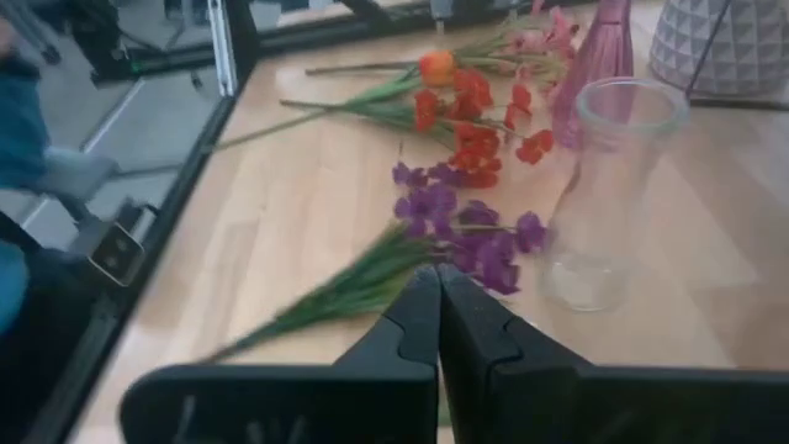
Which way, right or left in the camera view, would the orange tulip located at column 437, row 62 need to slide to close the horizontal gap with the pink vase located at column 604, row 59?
right
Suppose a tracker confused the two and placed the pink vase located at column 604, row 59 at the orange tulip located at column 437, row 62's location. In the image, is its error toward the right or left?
left
